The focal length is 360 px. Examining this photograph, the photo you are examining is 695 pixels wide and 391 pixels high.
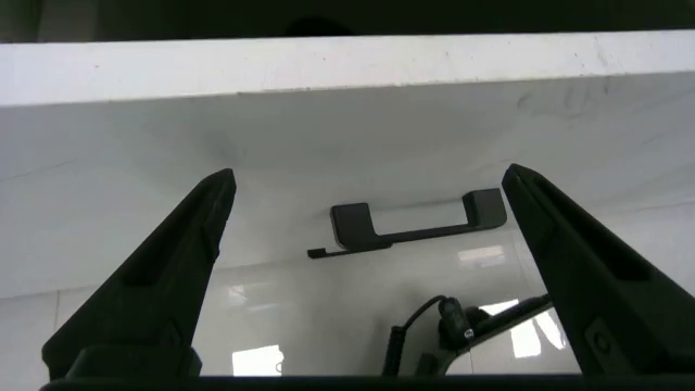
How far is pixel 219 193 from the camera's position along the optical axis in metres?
0.115

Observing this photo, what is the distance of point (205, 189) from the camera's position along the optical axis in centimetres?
11.3

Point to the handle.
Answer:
[354,226]
